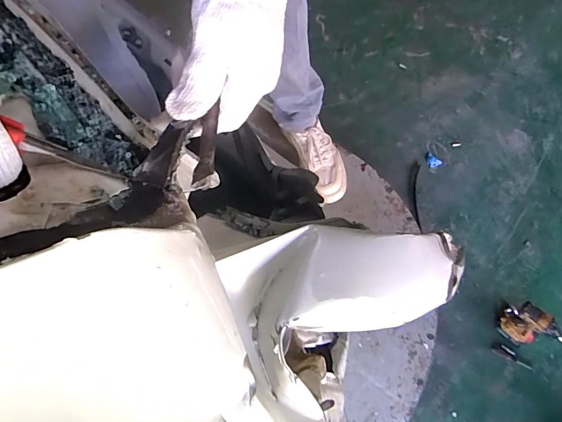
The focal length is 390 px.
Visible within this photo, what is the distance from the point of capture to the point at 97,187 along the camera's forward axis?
0.256m

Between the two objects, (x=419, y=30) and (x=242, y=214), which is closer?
(x=242, y=214)

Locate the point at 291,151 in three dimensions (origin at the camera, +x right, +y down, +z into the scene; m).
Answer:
(0.028, -0.155, 1.012)

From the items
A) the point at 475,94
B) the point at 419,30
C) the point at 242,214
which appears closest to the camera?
the point at 242,214

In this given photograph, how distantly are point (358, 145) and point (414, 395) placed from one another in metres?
1.095

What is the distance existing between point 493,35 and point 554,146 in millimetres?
723

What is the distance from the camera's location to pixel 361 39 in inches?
79.81

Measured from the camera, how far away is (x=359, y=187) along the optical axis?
1.587 meters

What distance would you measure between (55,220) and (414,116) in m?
1.821

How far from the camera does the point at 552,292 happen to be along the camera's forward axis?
1.411 metres

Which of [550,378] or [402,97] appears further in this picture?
[402,97]

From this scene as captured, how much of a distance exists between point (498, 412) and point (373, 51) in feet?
5.542

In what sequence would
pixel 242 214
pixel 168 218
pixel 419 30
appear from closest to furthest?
pixel 168 218
pixel 242 214
pixel 419 30

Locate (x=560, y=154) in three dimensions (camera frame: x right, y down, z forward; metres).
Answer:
(1.252, -0.253, 1.651)

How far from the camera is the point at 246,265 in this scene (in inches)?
12.75

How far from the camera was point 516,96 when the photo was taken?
1808 mm

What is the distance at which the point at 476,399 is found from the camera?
4.208ft

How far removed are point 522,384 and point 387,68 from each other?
59.84 inches

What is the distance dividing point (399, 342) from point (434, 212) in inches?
23.45

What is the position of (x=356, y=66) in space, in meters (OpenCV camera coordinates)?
(0.391, -0.736, 1.956)

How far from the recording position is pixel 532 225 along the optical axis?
1.508m

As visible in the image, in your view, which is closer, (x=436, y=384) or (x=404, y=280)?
(x=404, y=280)

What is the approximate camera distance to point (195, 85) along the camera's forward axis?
270 millimetres
